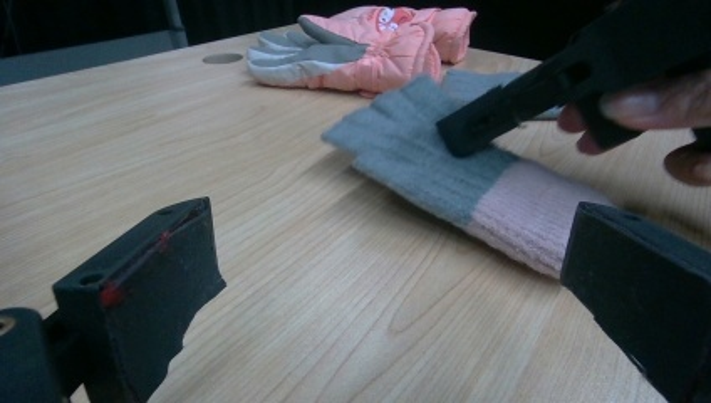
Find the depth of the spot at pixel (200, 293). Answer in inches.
3.4 in

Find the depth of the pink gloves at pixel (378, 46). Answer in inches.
13.4 in

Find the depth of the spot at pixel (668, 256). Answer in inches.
2.5 in

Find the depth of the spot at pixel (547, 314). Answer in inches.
6.1 in

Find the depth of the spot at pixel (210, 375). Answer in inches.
5.2 in

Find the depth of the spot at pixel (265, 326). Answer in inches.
5.9 in

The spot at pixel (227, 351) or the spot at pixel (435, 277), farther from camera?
the spot at pixel (435, 277)

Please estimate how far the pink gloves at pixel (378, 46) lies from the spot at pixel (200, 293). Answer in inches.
12.2 in

